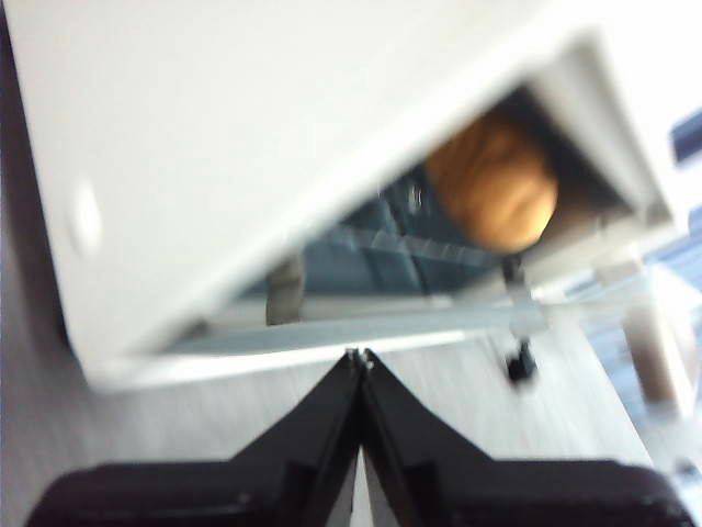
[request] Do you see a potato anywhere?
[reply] Yep.
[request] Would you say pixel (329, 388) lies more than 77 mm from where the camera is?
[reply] Yep.
